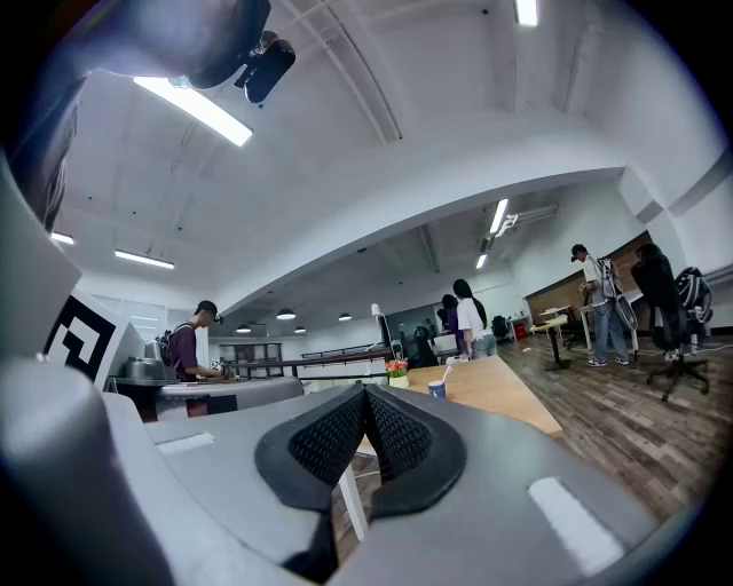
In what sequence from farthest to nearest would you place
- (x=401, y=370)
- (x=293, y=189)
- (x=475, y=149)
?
(x=293, y=189) > (x=475, y=149) > (x=401, y=370)

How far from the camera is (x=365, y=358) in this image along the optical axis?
5.104ft

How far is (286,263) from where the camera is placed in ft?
7.436

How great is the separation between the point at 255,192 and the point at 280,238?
832 millimetres

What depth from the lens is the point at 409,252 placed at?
480.2 cm

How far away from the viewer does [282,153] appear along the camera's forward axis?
5.777ft

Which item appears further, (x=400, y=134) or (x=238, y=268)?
(x=238, y=268)

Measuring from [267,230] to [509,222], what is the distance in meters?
4.683

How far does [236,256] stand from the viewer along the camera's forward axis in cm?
315.4

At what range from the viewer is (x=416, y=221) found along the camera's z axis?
1623 millimetres

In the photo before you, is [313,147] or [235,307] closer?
[313,147]

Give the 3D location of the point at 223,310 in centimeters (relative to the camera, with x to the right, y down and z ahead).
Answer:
(-307.2, 36.6, 308.4)

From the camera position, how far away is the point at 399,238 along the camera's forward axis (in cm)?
413.3

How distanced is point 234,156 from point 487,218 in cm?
506.1

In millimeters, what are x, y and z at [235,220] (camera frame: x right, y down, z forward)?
(-2361, -1318, 2525)

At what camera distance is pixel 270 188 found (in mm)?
2181

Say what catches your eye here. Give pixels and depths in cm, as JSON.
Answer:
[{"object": "cup", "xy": [438, 390], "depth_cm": 66.2}]

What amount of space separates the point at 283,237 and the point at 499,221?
13.229 feet
